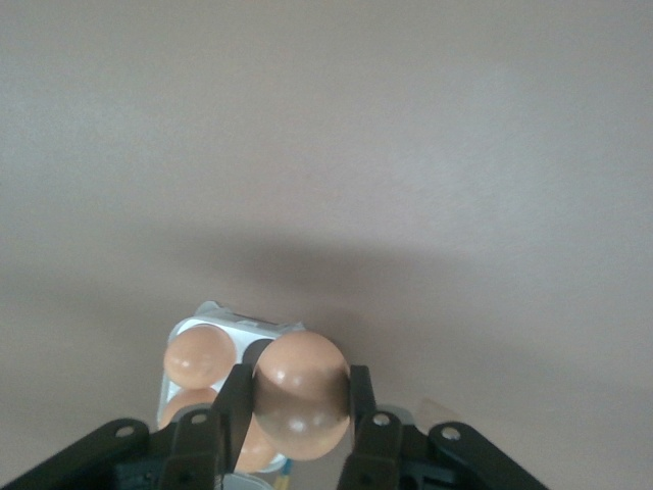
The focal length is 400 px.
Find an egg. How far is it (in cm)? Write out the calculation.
Pixel: (200, 356)
Edge pixels: (184, 331), (213, 382)
Apparent size = sqrt((213 - 184)^2 + (382 - 331)^2) = 59 px
Physical size: about 4.0 cm
Depth = focal length * physical size / apparent size = 400 * 4.0 / 59 = 27.1 cm
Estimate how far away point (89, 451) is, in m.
0.102
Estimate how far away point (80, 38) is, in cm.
31.7
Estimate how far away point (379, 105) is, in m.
0.282
